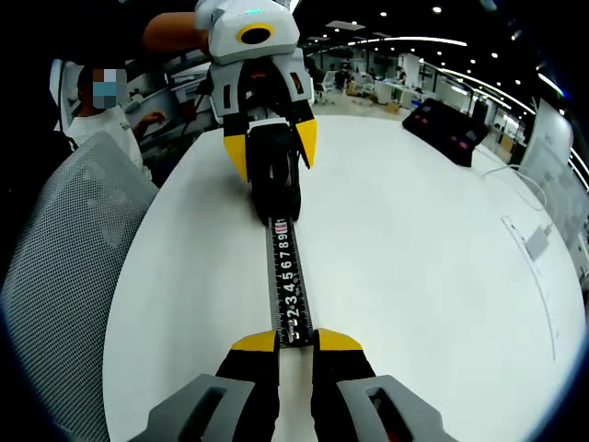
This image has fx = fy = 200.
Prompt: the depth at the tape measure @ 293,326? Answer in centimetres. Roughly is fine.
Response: Maybe 12 centimetres.

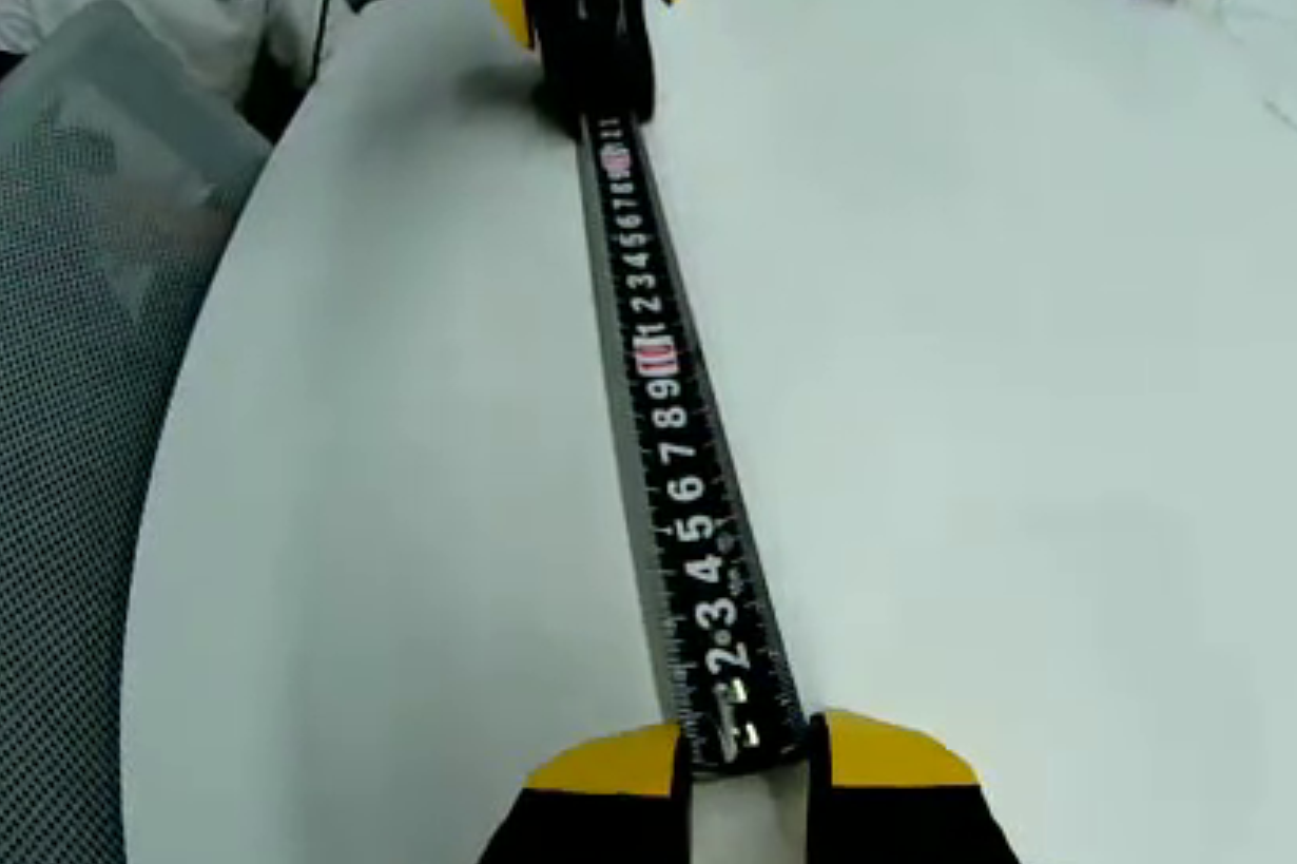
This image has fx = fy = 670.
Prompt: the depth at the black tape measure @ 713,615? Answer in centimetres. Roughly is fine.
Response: Maybe 13 centimetres.

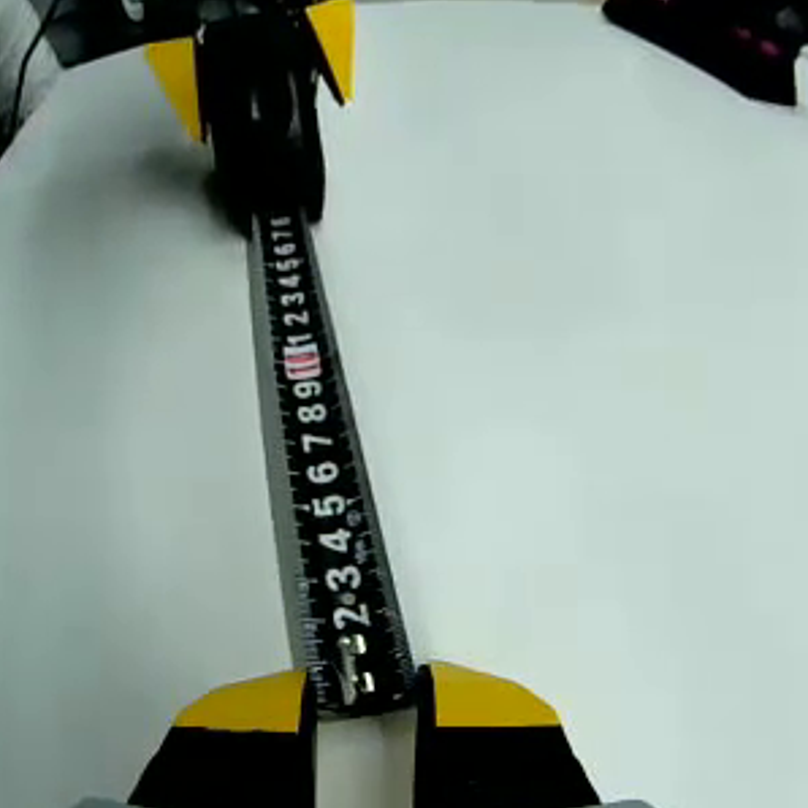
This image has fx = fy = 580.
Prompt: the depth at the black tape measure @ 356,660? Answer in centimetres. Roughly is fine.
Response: Maybe 12 centimetres.

